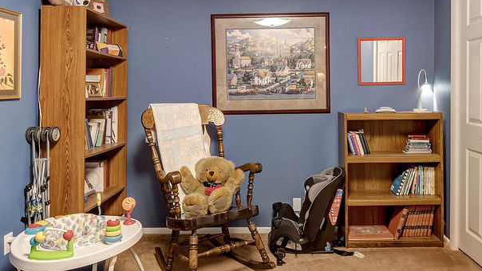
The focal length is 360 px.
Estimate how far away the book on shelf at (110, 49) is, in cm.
298.2
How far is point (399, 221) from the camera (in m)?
2.99
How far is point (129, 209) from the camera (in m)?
2.09
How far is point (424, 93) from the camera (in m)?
3.19
